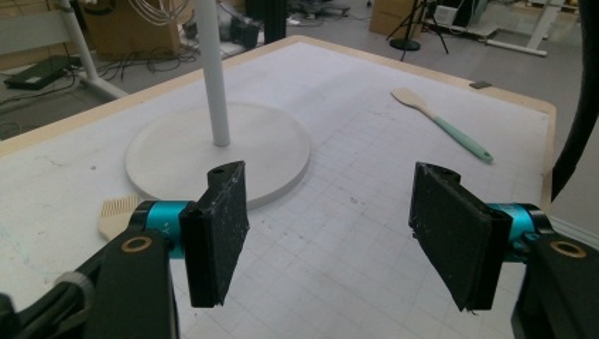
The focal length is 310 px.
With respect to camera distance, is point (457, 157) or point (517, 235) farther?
point (457, 157)

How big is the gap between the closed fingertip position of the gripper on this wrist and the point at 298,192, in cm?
20.7

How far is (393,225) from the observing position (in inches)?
11.49

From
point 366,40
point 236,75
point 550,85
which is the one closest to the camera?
point 236,75

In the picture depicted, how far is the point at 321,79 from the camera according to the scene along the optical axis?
1.784 ft

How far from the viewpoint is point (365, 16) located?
3458 millimetres

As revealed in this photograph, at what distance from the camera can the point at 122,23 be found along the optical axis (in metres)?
1.983

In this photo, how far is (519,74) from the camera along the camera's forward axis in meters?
2.368

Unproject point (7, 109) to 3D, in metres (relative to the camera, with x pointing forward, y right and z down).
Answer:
(1.546, -1.482, -0.303)

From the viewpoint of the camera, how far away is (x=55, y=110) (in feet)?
5.162

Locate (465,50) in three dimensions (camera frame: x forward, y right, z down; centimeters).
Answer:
(273.0, 148.5, -106.8)

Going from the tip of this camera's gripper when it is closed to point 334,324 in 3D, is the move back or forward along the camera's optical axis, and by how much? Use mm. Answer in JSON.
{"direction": "forward", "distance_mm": 104}

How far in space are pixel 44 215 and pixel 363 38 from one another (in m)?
2.905

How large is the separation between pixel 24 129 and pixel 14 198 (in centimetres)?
154.3

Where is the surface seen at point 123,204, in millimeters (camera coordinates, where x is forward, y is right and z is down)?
(287, -166, 33)

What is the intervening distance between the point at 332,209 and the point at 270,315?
0.119 metres

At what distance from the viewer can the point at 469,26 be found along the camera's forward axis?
3.051 meters

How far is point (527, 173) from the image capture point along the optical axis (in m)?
0.368

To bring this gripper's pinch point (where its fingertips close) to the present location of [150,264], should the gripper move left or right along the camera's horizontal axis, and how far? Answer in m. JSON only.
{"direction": "left", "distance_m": 0.039}

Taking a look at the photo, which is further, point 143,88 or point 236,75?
point 143,88

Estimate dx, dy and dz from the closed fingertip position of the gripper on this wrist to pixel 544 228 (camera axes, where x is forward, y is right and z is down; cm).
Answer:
(-4.2, 4.8, 0.7)

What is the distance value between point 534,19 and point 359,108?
376.1cm

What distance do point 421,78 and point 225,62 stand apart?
37.1 centimetres

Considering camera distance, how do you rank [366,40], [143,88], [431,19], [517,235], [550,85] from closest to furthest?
[517,235] < [143,88] < [550,85] < [366,40] < [431,19]

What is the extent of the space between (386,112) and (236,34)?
2.232 m

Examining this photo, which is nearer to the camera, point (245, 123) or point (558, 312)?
point (558, 312)

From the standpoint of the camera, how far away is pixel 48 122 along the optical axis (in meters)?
1.481
